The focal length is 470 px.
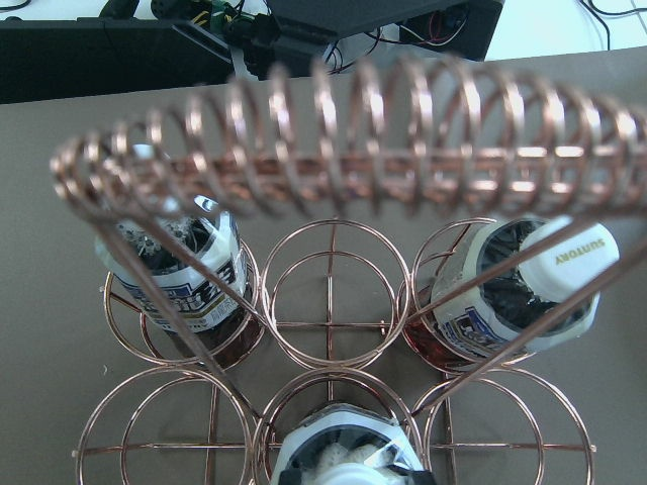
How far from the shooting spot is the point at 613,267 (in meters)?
0.104

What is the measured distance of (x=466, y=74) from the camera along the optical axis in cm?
7.1

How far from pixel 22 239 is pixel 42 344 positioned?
0.308 feet

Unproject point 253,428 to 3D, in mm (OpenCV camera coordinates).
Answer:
(-51, 133, 340)

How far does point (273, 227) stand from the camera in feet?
1.325

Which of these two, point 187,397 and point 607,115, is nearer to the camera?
point 607,115

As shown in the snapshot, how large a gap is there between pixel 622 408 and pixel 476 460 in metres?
0.121

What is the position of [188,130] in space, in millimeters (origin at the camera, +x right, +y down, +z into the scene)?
(-19, -16, 65)

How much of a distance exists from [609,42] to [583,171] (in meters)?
0.704

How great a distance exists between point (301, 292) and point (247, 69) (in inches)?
11.56

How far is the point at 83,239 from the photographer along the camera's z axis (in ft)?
1.300

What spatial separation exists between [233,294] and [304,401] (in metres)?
0.198

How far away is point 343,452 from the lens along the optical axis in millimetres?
171

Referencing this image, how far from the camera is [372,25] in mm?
449

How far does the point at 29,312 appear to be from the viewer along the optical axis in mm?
373

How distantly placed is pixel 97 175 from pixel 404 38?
0.580 metres

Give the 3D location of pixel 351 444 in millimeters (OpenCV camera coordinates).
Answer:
(10, 74, 174)

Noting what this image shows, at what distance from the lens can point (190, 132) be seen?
0.066m

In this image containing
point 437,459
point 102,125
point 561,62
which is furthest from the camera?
point 561,62

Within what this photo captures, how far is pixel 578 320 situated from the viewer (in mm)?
201

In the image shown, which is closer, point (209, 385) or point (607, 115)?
point (607, 115)

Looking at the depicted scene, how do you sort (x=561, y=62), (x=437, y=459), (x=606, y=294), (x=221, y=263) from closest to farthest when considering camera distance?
(x=221, y=263)
(x=437, y=459)
(x=606, y=294)
(x=561, y=62)

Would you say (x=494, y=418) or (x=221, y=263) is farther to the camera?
(x=494, y=418)
